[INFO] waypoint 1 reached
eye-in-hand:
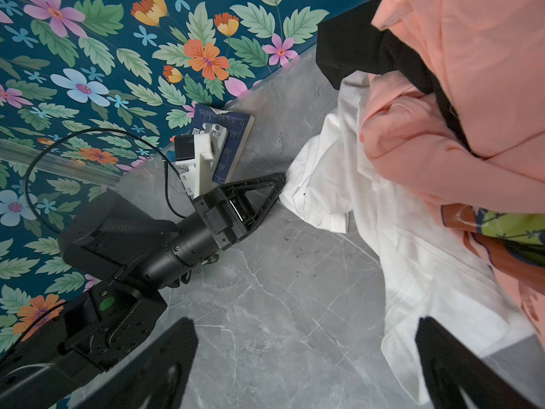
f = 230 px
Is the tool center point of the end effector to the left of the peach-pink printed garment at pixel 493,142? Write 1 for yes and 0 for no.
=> 1
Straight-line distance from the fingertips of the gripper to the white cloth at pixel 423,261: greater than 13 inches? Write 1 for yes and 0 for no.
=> 0
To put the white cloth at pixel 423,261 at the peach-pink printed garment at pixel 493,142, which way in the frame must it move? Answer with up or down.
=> up
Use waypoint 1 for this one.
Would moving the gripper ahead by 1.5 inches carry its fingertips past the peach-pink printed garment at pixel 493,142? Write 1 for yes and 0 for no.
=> 0
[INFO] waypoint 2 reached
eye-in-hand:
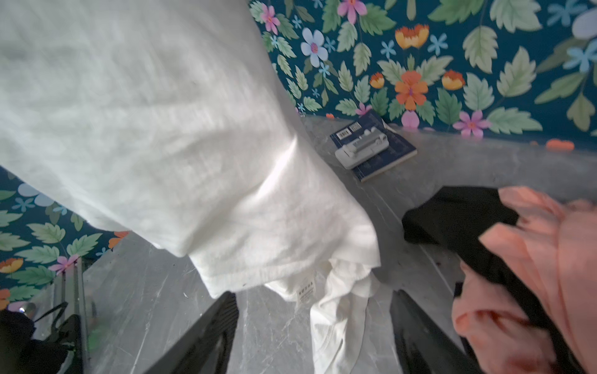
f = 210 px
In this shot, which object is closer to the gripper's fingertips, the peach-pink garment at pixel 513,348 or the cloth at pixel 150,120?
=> the cloth
